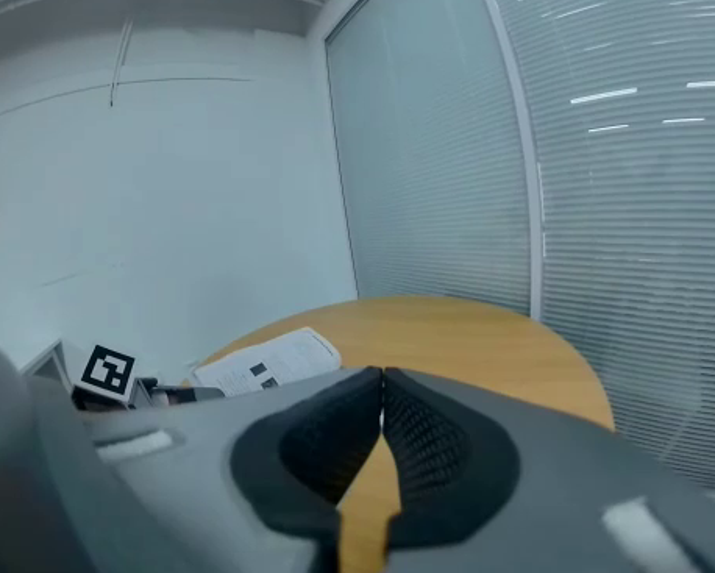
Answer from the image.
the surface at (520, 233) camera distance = 0.641 m
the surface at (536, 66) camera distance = 0.394 m
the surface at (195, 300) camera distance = 1.294 m
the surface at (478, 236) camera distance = 0.775 m
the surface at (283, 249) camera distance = 1.516 m
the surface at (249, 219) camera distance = 1.386 m
